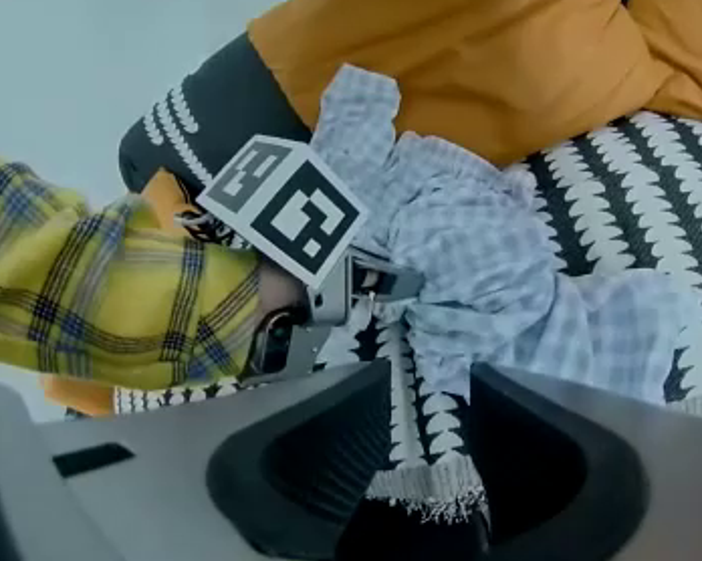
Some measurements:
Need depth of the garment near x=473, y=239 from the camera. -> around 24.4 cm
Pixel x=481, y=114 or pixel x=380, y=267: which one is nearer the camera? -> pixel x=380, y=267
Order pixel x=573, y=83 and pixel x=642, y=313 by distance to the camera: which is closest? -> pixel x=642, y=313
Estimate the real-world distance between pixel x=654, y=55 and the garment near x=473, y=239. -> around 34.5 cm
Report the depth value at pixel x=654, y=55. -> around 18.1 cm
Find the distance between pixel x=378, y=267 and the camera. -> around 23.4 cm
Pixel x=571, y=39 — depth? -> around 19.7 cm
